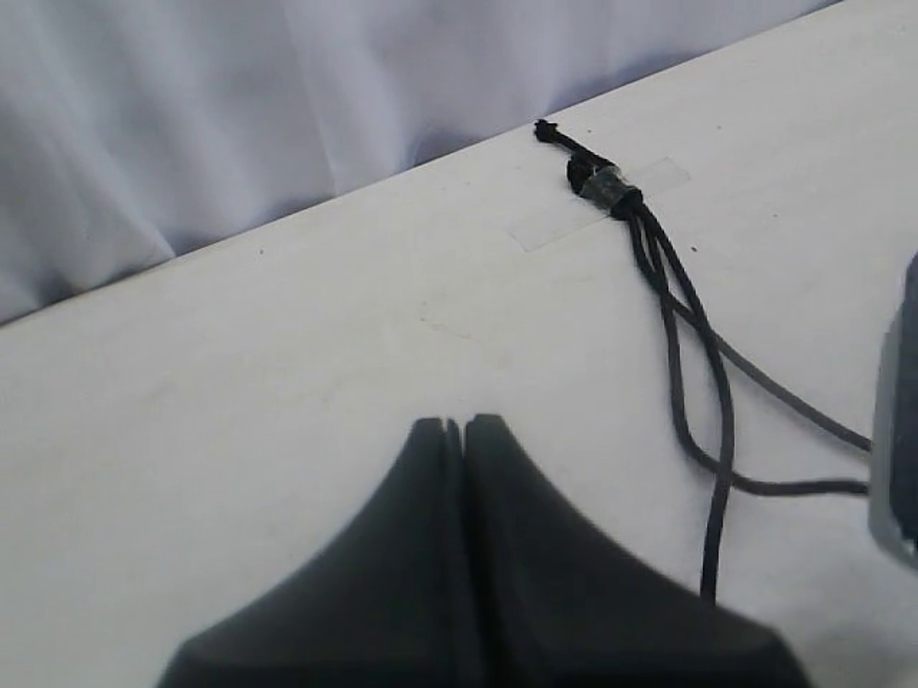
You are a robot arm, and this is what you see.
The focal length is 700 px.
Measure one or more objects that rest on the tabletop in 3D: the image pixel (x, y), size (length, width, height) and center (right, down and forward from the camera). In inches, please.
black cable: [593, 177]; [13.6, 4.1, 0.6]; [5.6, -1.2, 17.7] in

